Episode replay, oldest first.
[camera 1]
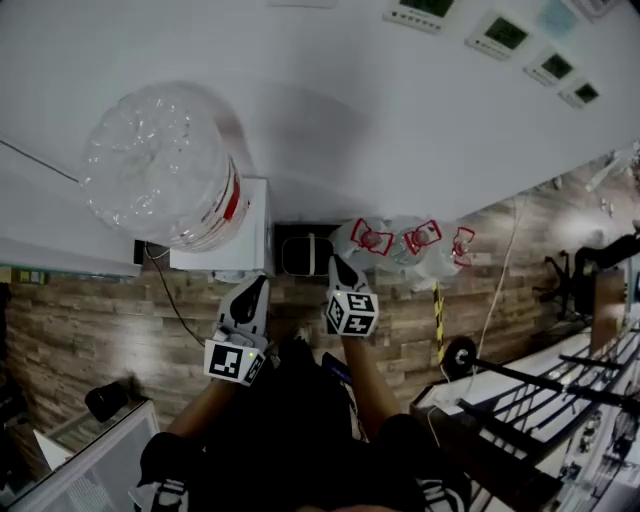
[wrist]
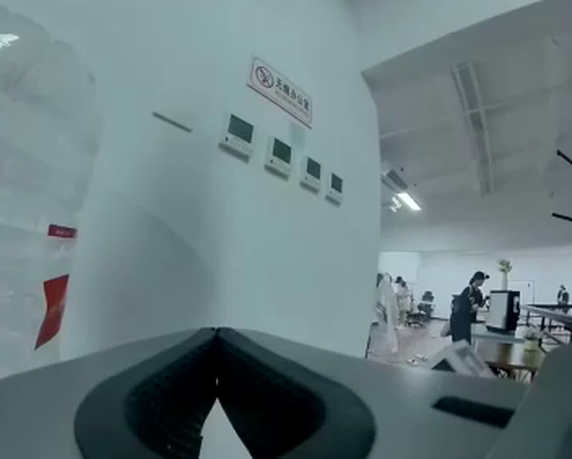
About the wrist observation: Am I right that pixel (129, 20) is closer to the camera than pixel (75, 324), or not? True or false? False
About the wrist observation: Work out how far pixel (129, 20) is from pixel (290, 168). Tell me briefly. Just about 50.4cm.
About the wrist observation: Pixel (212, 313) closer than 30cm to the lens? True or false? False
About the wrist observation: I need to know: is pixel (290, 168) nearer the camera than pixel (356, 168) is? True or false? True
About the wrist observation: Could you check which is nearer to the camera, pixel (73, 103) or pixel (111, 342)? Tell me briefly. Pretty sure it's pixel (73, 103).
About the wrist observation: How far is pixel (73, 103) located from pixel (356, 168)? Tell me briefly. Around 90.4cm, point to point.
